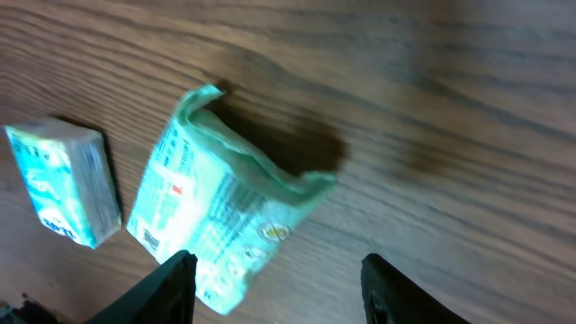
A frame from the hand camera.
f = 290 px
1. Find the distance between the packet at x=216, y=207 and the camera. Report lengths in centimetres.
Approx. 11.6cm
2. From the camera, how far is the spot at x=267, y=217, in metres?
Approx. 0.110m
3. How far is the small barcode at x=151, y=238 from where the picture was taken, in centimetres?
Approx. 15.0cm
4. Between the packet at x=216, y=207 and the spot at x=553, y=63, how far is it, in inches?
Approx. 4.6in
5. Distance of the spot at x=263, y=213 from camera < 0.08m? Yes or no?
No
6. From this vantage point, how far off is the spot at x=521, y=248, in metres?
Approx. 0.104m
